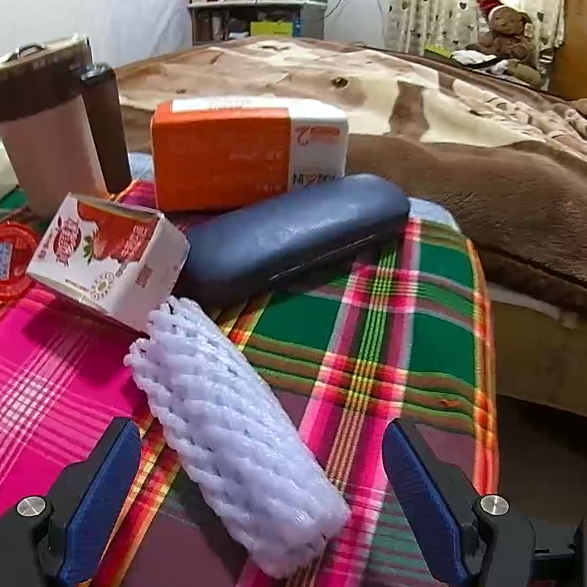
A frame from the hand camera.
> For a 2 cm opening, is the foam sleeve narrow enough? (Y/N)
N.
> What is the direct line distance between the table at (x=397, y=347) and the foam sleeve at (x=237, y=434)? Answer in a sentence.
My estimate is 9.7 cm.
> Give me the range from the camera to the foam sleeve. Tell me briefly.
12.1 cm or so.
